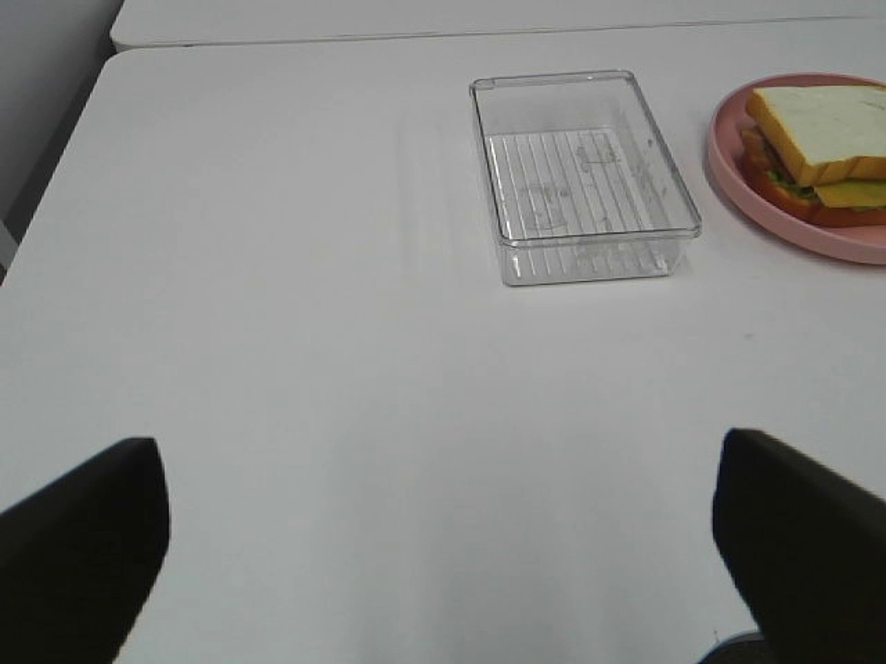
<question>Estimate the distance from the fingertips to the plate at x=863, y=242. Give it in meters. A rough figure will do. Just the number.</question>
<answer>0.45</answer>
